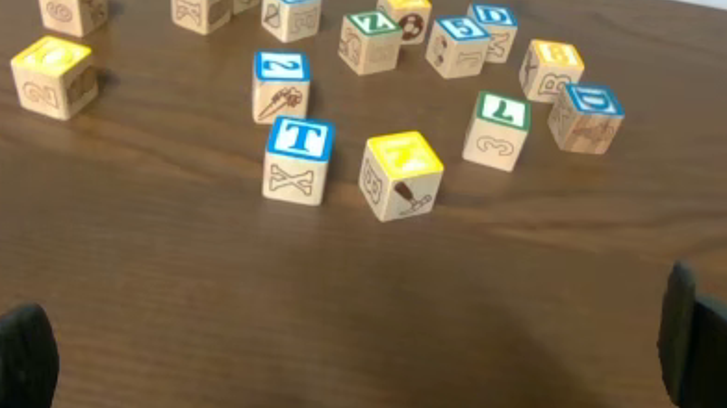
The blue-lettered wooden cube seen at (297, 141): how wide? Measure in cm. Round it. About 3 cm
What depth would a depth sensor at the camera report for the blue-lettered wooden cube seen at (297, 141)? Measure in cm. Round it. About 29 cm
